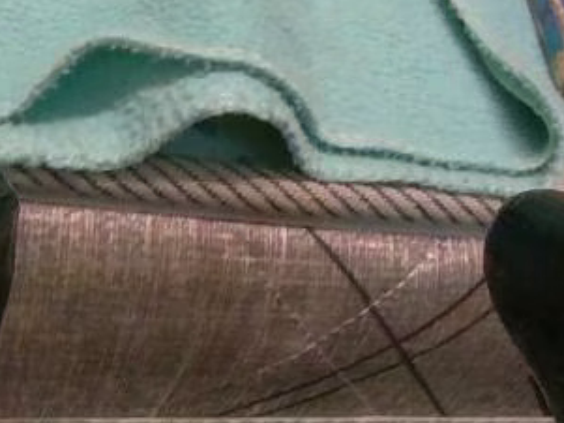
the surface at (x=72, y=128)/the surface at (x=201, y=27) closer to camera: surface at (x=72, y=128)
viewer distance to the surface at (x=237, y=219) (mm): 163
the surface at (x=252, y=29) observed depth (mm): 178
the surface at (x=27, y=291) depth from viewpoint (mm): 153
the surface at (x=57, y=247) → the surface at (x=207, y=98) length (mm): 43
